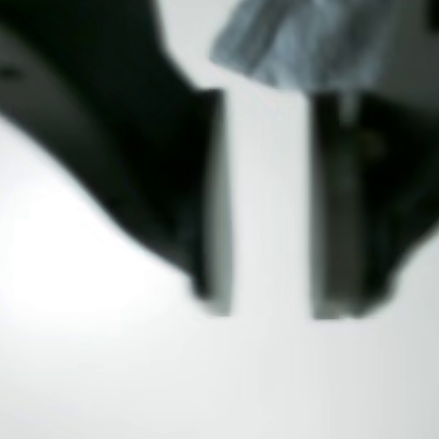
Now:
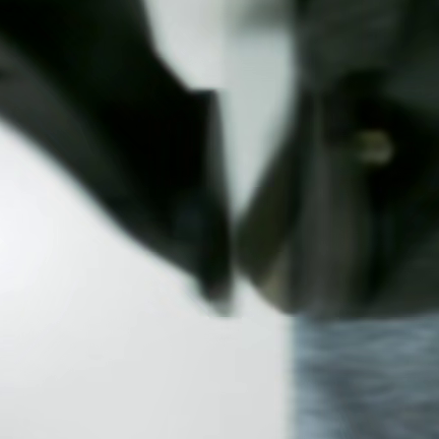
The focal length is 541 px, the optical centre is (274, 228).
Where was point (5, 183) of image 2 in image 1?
[290, 271]
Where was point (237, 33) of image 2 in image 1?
hidden
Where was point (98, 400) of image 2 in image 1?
[350, 389]
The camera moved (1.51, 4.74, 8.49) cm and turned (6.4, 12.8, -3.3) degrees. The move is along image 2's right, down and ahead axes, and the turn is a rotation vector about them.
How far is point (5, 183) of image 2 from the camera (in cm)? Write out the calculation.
Match in image 1: (290, 271)
Lens distortion: small
Corrected for the turn = (290, 271) rotated by (-6.4, -12.8, 3.3) degrees = (163, 332)
Disparity in x = 163 - 5 = 158 px
Pixels from centre = 163 - 274 = -111 px
Depth = (focal length · move right - pixels from centre · move ahead) / disparity = (541 · 1.51 - (-111) · 8.49) / 158 = (816.91 - (-942.39)) / 158 = 1759.3 / 158 = 11.1 cm
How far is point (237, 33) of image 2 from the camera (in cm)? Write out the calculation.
Match in image 1: hidden, so can't triangulate
Estimated depth ≈ 11.6 cm
